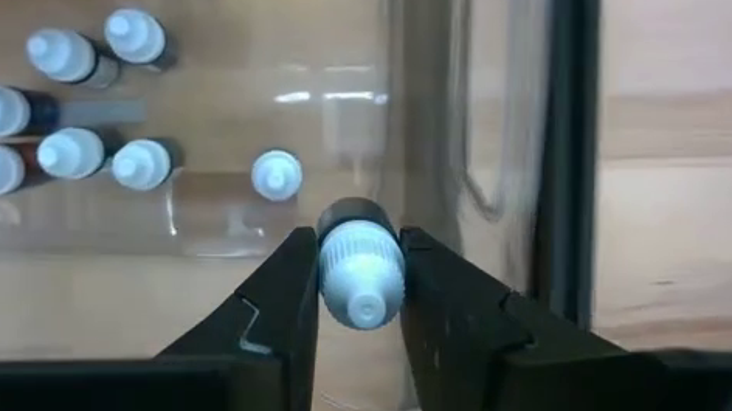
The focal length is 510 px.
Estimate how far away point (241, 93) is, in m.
0.215
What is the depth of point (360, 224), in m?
0.101
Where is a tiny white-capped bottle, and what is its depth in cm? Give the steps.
Position in the image: (67, 56)
Endpoints: (68, 83), (77, 33)
Size in the image = √((77 - 68)² + (83 - 33)²) = 51 px
Actual size ≈ 1.8 cm
Distance from the camera = focal length × actual size / size in the image = 510 × 1.8 / 51 = 18.0 cm
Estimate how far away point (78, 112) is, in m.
0.209
